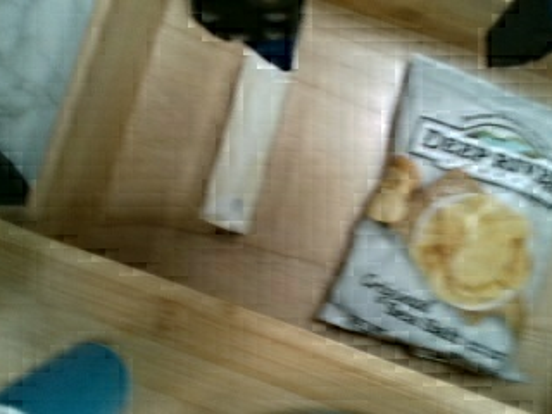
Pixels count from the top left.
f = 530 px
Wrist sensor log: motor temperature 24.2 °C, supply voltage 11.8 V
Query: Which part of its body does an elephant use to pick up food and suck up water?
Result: An elephant uses its trunk.
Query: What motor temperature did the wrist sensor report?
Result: 24.2 °C
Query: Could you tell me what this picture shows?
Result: It's a blurry, tilted view of a bag of chips and a pale, narrow strip-like object lying on a wooden surface between wooden edges, with dark gripper parts at the edges of the view.
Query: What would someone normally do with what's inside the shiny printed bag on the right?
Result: They would normally eat it as a snack.
Query: Tell me if the chip bag at (464, 225) is beyond 10cm from the camera. True or false?
Result: True.
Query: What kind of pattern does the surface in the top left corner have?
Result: It has a pale grey, marble-like mottled pattern.
